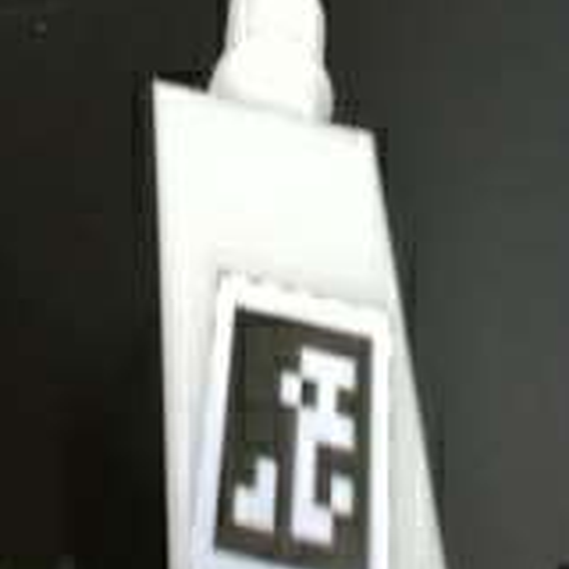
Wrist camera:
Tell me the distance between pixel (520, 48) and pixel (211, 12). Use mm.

79 millimetres.

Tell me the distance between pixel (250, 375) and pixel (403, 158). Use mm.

70 millimetres.

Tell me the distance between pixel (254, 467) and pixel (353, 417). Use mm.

14 millimetres.

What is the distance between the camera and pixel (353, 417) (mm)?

73 millimetres.

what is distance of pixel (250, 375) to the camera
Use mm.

74 millimetres.

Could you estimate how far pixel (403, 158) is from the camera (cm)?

13.2 centimetres.

